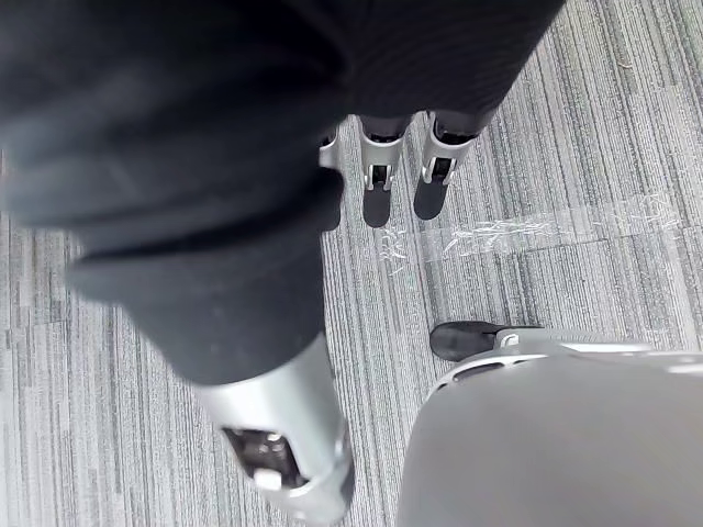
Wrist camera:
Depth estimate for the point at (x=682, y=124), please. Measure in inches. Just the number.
19.4
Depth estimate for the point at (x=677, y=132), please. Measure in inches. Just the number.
19.5
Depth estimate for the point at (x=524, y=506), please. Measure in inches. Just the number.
5.4
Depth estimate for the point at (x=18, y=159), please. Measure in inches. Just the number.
2.2
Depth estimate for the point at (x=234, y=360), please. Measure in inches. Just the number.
3.2
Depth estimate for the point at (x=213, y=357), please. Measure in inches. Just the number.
3.1
